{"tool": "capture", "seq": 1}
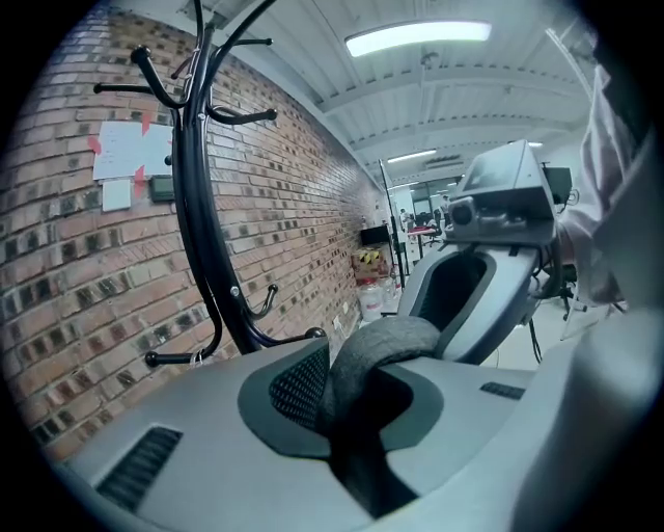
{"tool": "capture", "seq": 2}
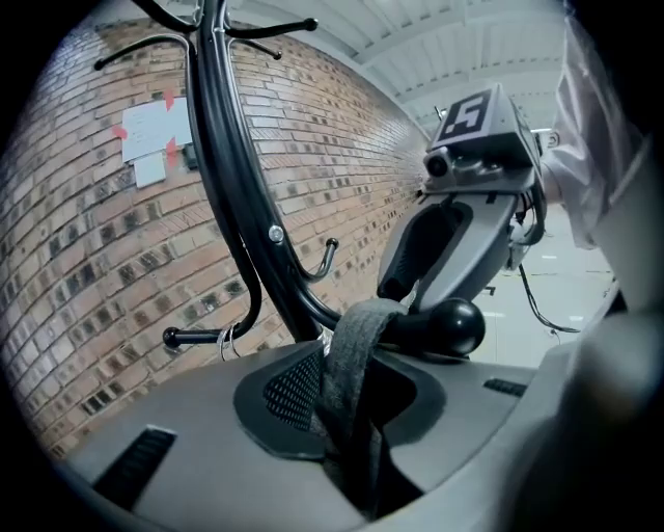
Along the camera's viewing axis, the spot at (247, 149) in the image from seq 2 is 0.1m out.
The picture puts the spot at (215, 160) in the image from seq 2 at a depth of 0.1m.
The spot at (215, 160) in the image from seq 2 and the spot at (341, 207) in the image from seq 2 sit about 0.7m from each other.
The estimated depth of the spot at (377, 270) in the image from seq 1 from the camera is 1.7m.
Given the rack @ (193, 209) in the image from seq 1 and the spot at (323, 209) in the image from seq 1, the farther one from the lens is the spot at (323, 209) in the image from seq 1.
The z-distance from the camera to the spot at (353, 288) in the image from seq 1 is 1.7m.
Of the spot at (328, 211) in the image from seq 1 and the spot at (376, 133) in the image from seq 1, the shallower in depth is the spot at (328, 211) in the image from seq 1.
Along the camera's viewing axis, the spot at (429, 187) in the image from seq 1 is 3.6m out.
